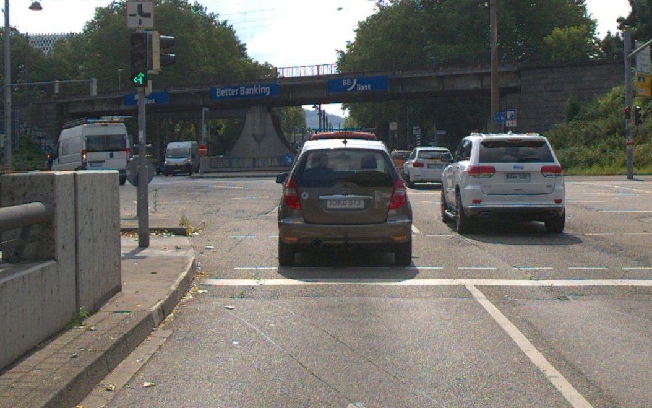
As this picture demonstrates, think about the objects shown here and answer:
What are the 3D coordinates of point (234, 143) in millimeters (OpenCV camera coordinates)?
(-6967, -4431, 76661)

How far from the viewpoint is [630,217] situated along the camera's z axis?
20132 millimetres

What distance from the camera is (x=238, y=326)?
818 centimetres

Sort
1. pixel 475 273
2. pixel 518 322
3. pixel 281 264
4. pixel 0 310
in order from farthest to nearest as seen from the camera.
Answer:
pixel 281 264
pixel 475 273
pixel 518 322
pixel 0 310

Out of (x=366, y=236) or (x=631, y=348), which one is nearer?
(x=631, y=348)

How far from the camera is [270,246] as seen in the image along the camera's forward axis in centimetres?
1467

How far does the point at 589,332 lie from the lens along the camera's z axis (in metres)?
7.93

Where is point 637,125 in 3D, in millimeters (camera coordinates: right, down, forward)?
(16229, -3863, 51382)

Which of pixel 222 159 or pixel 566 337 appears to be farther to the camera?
pixel 222 159

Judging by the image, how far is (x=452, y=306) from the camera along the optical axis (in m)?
9.13

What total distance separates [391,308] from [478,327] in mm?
1086

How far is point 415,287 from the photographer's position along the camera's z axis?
10.5 m

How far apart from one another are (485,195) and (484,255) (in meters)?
4.56

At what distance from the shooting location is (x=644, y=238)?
1560 cm

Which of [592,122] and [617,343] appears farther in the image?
[592,122]

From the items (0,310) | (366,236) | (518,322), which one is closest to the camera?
(0,310)

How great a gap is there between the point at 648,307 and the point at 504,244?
234 inches

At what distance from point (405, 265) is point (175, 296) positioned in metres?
3.74

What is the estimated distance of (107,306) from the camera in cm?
803

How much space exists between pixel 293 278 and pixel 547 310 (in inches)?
126

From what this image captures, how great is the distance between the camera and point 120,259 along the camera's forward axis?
9.11 meters

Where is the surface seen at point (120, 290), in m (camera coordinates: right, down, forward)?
(-1.80, 0.72, 8.91)

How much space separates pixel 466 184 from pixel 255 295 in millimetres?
8926
